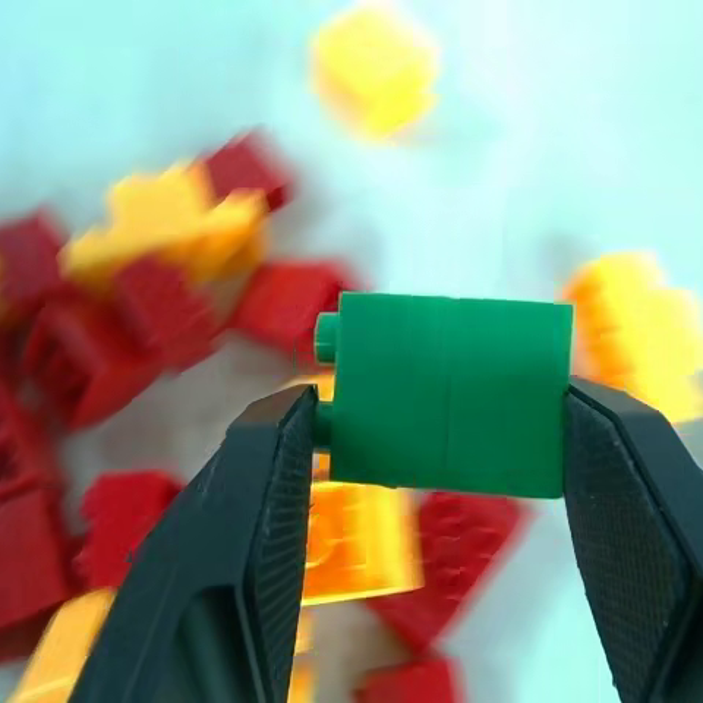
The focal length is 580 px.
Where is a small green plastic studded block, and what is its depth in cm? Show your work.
Location: (450, 384)
Endpoints: (335, 388), (562, 401)
Size in pixels = √((562 - 335)² + (401 - 388)²) = 227 px
True size ≈ 3.7 cm
Depth = focal length × true size / size in pixels = 580 × 3.7 / 227 = 9.5 cm
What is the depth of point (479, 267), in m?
0.195
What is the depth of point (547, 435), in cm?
9.2
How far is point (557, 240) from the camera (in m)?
0.202
